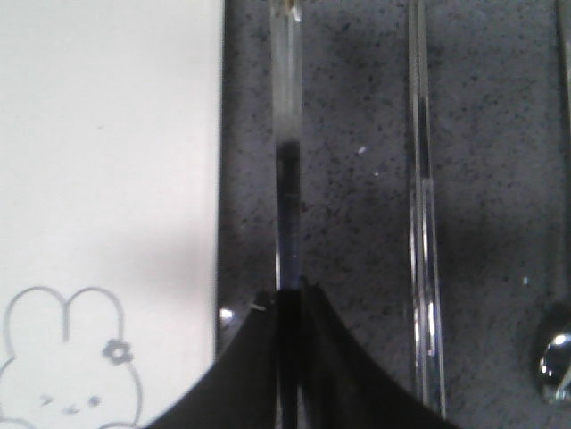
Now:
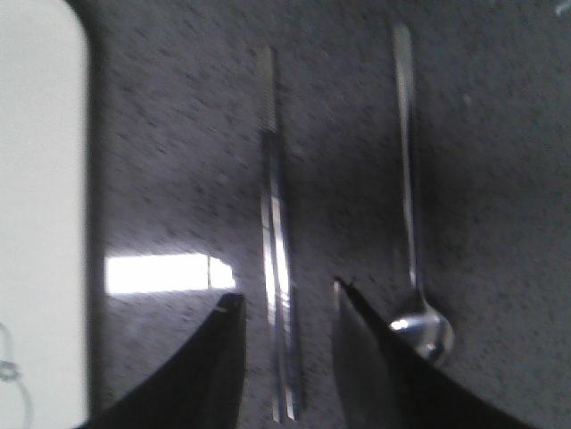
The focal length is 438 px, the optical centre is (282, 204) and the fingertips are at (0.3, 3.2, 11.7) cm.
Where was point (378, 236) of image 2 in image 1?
[534, 232]
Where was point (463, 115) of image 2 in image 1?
out of view
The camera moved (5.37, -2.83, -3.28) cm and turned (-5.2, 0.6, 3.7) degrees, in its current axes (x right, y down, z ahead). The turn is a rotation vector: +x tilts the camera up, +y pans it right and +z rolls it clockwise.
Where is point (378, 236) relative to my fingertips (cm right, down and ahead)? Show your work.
In image 1: (534, 232)
Lens distortion: small
With the camera's turn undone = (534, 232) rotated by (5.2, -0.6, -3.7) degrees = (528, 176)
Parallax in x = 528 - 378 = 150 px
Pixels from centre = 528 - 282 = 246 px
Depth = (focal length × move right - pixels from centre × move ahead) / parallax = (438 × 5.37 - 246 × (-3.28)) / 150 = (2352.06 - (-806.88)) / 150 = 3158.94 / 150 = 21.1 cm
Right of the camera = (x - centre x) × depth / focal length = (378 - 282) × 21.1 / 438 = 4.6 cm
Down from the camera = (y - centre y) × depth / focal length = (236 - 204) × 21.1 / 438 = 1.5 cm
Offset = (right, down, depth) - fingertips = (4.6, 1.5, 21.1) - (0.3, 3.2, 11.7) = (4.3, -1.7, 9.4) cm
Would the fingertips close on that exact spot? no
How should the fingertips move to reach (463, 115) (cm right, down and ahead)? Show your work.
In image 1: out of view, so can't triangulate
Estimated depth ≈ 21.3 cm
Right of the camera = (x - centre x) × depth / focal length = (463 - 282) × 21.3 / 438 = 8.8 cm
Down from the camera = (y - centre y) × depth / focal length = (115 - 204) × 21.3 / 438 = -4.3 cm
Offset = (right, down, depth) - fingertips = (8.8, -4.3, 21.3) - (0.3, 3.2, 11.7) = (8.5, -7.5, 9.6) cm
Would the fingertips close on that exact spot? no
